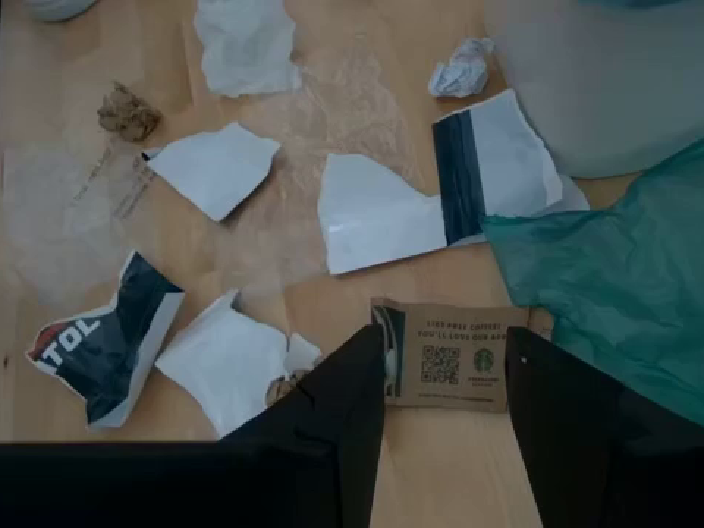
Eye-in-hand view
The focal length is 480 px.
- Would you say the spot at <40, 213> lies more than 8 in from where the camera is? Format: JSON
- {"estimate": true}
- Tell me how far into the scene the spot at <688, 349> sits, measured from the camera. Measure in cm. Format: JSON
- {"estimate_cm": 22.6}
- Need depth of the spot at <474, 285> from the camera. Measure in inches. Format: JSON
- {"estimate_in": 11.6}
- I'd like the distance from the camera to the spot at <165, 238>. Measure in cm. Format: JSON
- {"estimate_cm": 37.7}
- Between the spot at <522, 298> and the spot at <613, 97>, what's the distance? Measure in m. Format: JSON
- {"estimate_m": 0.111}
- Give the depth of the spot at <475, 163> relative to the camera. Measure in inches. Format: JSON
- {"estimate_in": 11.9}
